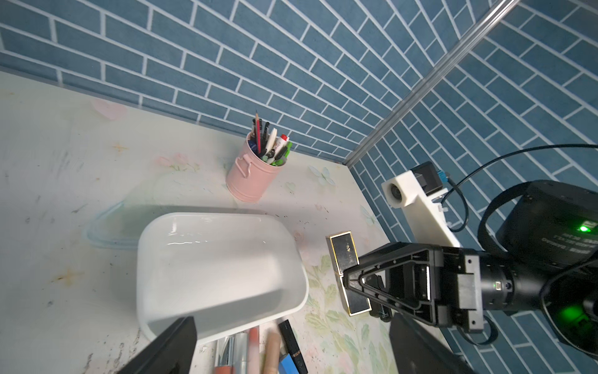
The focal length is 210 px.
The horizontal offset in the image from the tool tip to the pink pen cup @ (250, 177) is 3.4 in to the left.
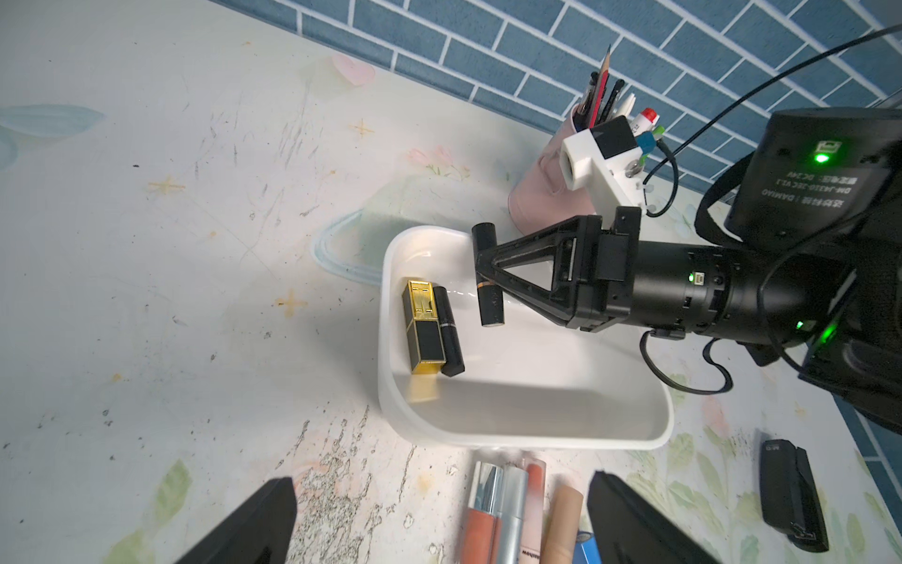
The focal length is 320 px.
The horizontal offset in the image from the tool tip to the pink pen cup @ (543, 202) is 4.5 in to the right.
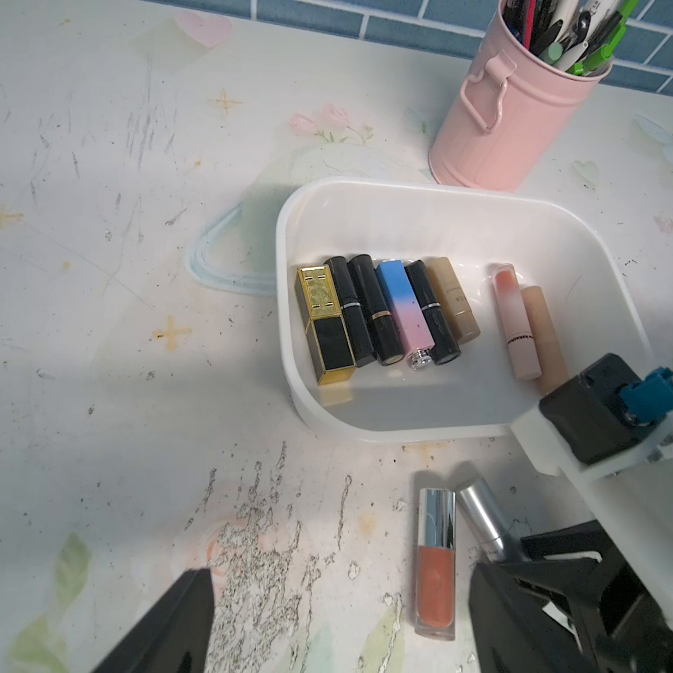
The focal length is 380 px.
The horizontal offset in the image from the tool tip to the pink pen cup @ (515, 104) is 5.1 in to the right.
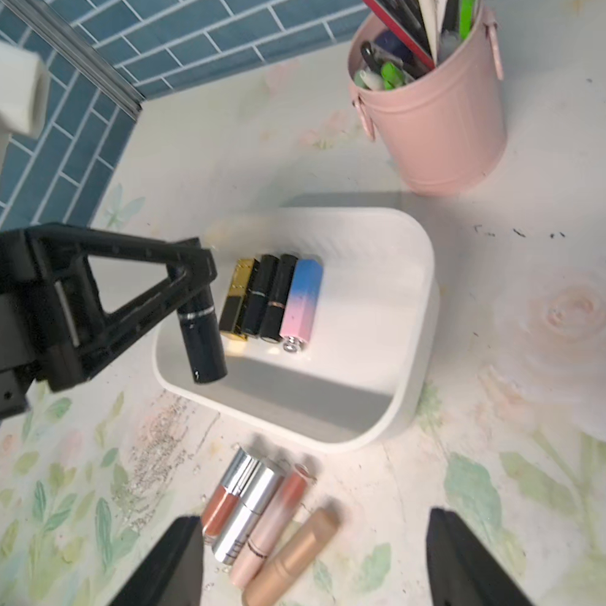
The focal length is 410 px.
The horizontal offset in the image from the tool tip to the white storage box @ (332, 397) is 0.9 in to the right.
